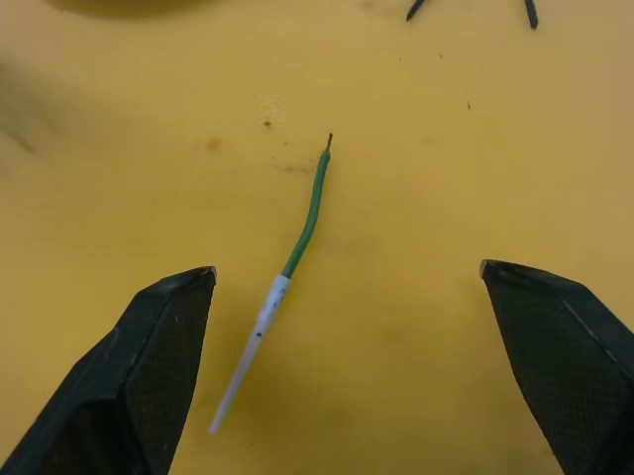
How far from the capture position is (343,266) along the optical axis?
12.1 cm

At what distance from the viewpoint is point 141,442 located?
6.0 cm

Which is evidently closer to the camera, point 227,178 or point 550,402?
point 550,402

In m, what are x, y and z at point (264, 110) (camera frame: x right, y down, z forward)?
(-0.020, -0.047, 0.147)

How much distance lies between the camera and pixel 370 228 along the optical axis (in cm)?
12.7

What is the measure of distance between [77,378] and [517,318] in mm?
87

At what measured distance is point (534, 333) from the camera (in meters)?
0.079

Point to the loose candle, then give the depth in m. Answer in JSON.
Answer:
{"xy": [282, 288], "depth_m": 0.113}

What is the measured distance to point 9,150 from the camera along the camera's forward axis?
132mm

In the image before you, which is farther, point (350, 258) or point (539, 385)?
point (350, 258)

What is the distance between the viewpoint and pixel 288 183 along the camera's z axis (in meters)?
0.134

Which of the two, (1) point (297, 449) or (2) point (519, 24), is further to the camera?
(2) point (519, 24)

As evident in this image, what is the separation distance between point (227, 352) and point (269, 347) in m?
0.012

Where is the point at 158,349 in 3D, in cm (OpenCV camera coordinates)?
(-2.8, 2.0, 6.7)

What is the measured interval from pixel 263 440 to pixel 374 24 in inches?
6.74

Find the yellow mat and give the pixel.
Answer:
(416, 199)

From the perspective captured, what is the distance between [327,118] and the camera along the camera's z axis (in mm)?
147

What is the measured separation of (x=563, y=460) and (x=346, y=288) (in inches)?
2.55

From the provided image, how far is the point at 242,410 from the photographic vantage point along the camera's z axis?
100 mm
